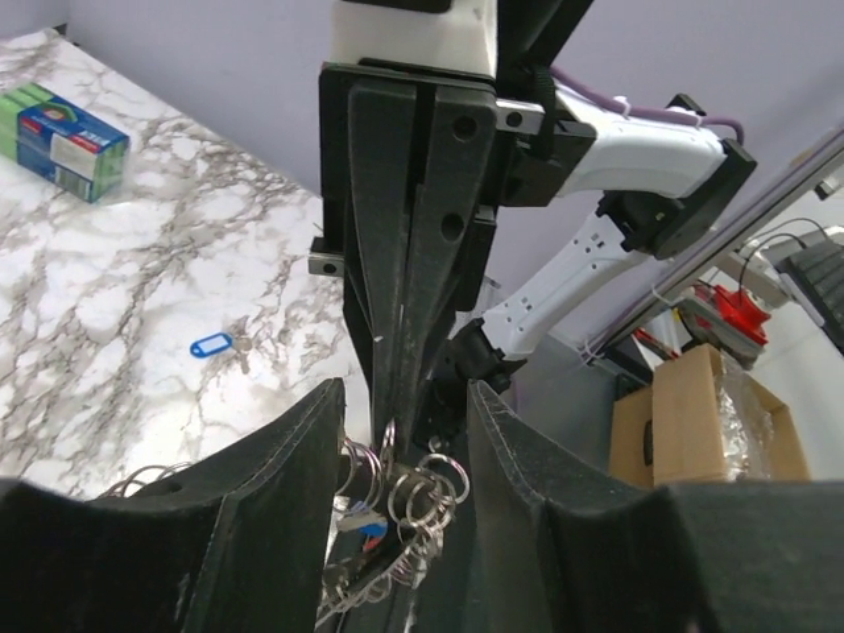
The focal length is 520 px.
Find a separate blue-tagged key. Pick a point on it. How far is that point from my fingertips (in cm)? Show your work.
Where the fingertips would meet: at (403, 388), depth: about 14.9 cm
Separate blue-tagged key: at (215, 343), depth: about 59.9 cm
Forward = object depth - fingertip depth = 59.9 - 14.9 = 45.0 cm
Right of the fingertips: about -23.8 cm
Down from the fingertips: about 0.5 cm
Total distance = sqrt(forward^2 + right^2 + down^2) = sqrt(45.0^2 + (-23.8)^2 + 0.5^2) = 50.9 cm
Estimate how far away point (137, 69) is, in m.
0.844
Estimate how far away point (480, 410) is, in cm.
11.6
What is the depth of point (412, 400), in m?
0.177
